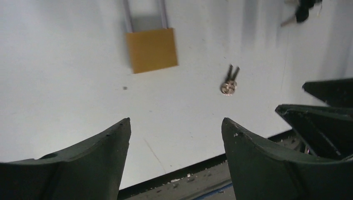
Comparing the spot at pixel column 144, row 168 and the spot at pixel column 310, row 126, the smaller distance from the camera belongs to the spot at pixel column 310, row 126.
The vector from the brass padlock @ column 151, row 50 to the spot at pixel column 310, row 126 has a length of 19 centimetres.
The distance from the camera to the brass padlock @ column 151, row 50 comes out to 20 centimetres.
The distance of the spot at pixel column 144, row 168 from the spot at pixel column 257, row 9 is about 29 centimetres.
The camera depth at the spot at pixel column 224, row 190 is 34 centimetres.
